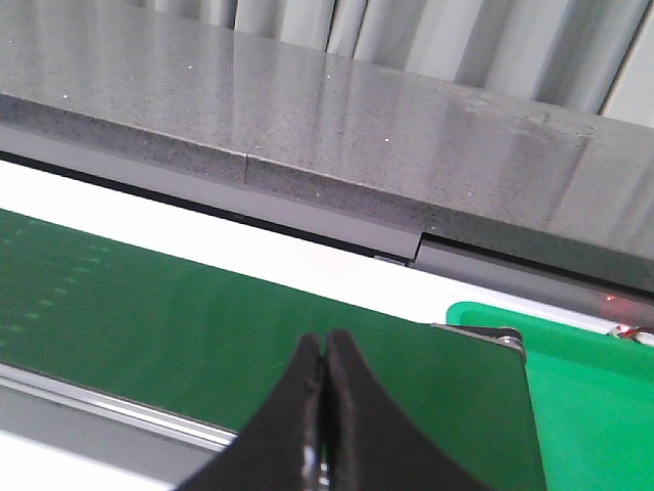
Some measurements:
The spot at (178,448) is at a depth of 0.326 metres.
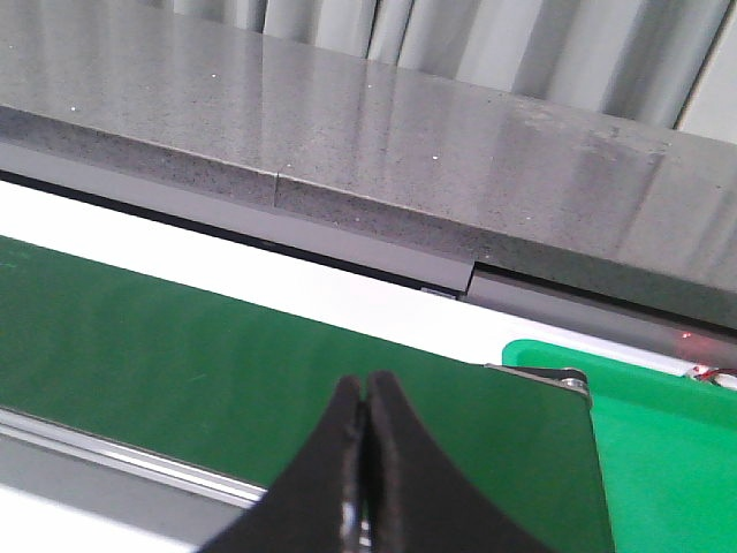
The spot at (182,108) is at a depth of 0.691 metres.
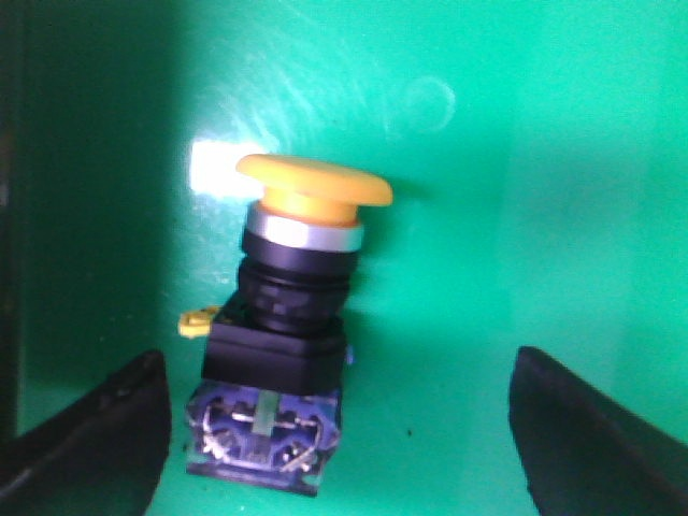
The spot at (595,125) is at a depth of 0.153 metres.
